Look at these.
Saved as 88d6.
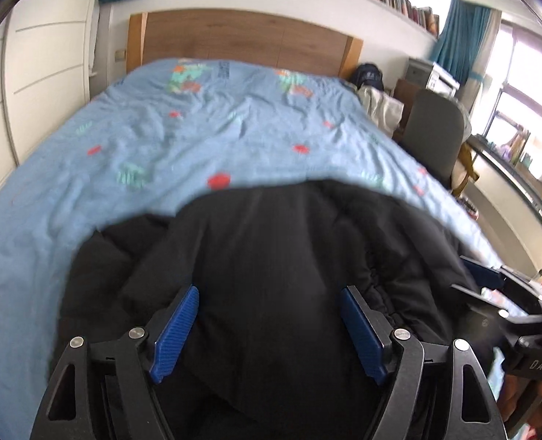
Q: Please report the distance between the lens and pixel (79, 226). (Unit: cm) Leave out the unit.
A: 24.4
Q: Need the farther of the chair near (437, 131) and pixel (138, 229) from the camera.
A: chair near (437, 131)
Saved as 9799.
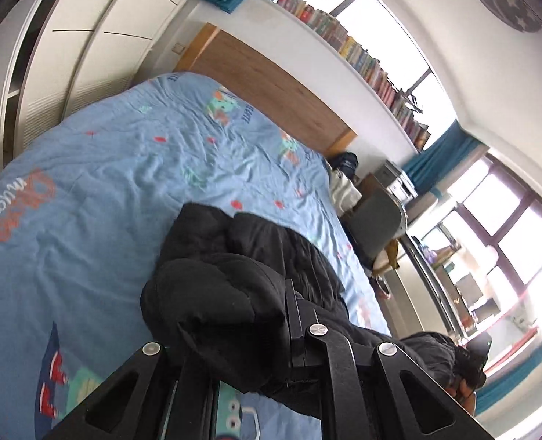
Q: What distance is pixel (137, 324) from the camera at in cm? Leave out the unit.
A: 27.2
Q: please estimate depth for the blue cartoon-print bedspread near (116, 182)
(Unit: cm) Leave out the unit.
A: 41.7
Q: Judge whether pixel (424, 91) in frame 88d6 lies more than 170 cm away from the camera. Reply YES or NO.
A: NO.
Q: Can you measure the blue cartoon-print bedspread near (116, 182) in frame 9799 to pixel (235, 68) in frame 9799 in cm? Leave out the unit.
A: 138.7
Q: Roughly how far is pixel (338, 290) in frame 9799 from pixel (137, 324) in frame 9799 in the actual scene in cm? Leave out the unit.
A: 38.0
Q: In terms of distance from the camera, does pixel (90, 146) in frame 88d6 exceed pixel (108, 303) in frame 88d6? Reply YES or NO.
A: YES.
